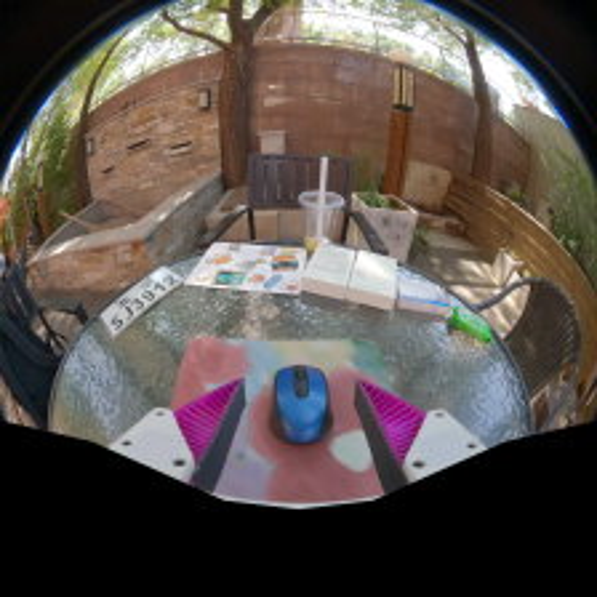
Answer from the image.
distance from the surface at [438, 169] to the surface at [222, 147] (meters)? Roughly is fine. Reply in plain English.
The straight-line distance between the surface at [438, 169] and the surface at [222, 147] is 3.0 m.

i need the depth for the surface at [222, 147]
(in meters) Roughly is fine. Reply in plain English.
The distance from the camera to the surface at [222, 147] is 2.3 m.

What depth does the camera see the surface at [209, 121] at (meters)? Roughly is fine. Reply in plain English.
Measured from the camera, the surface at [209, 121] is 2.1 m away.

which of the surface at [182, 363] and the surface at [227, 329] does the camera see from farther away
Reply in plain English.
Depth comparison of the surface at [182, 363] and the surface at [227, 329]: the farther is the surface at [227, 329].

